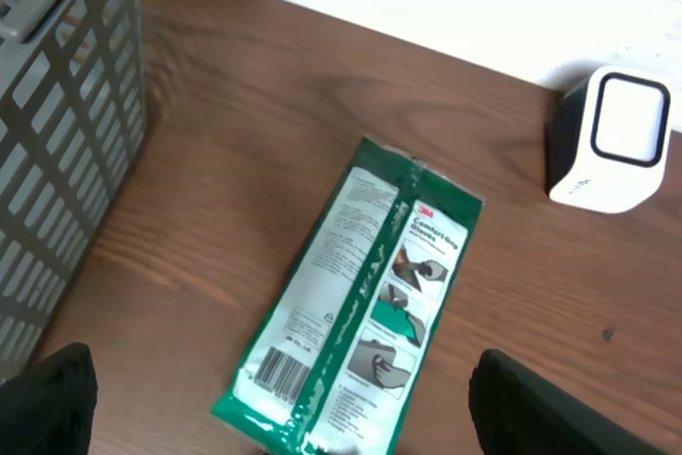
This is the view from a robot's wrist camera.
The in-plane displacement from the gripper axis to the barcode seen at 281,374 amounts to 0.4 cm to the left and 20.5 cm down.
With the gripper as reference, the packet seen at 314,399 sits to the right.
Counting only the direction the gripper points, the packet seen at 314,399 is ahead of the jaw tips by 19.0 cm.
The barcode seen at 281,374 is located 28.8 cm from the end effector's fingertips.
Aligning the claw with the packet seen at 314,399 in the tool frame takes 2.2 cm to the right and 22.0 cm down.
